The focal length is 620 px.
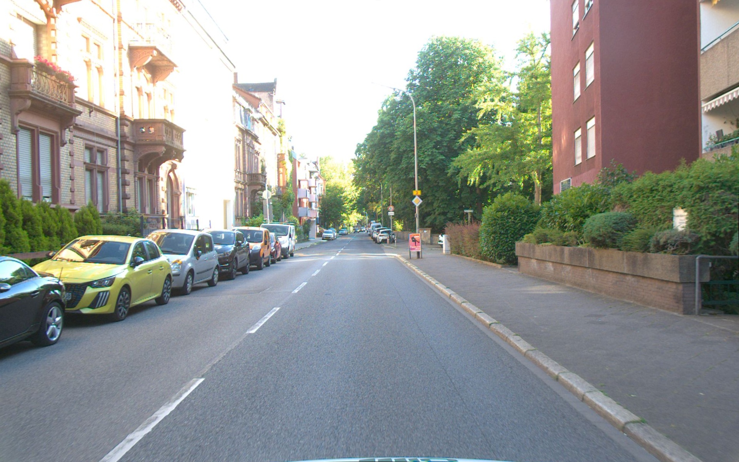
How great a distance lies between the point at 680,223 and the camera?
429 inches

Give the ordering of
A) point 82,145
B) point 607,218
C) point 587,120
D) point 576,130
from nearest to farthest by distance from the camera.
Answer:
point 607,218 < point 82,145 < point 587,120 < point 576,130

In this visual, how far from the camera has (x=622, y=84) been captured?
2274 cm

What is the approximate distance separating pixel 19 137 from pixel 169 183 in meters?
16.0

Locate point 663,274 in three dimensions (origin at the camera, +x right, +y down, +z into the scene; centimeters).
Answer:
(484, 76, 1046)

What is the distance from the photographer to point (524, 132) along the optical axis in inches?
1521

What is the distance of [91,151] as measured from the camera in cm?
2344

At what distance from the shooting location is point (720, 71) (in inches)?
667

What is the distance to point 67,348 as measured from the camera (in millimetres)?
8625

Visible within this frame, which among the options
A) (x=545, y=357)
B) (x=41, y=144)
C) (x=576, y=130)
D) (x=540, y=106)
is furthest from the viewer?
(x=540, y=106)

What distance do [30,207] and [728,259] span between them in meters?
16.0

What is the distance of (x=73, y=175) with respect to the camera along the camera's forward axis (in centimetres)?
2097

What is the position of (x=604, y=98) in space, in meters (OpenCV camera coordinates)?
(8.43, -4.50, 22.85)

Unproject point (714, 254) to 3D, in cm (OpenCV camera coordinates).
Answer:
(560, 43, 1025)

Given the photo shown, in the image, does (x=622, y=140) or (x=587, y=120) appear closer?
(x=622, y=140)

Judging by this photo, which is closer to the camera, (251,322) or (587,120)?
(251,322)

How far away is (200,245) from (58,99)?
7.47 metres

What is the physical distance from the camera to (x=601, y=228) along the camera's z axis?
12340mm

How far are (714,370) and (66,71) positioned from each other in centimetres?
1924

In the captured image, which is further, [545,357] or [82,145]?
[82,145]

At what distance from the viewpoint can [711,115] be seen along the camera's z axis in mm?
18319

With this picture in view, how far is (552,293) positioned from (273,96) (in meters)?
63.3

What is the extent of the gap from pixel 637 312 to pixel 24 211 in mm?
14618
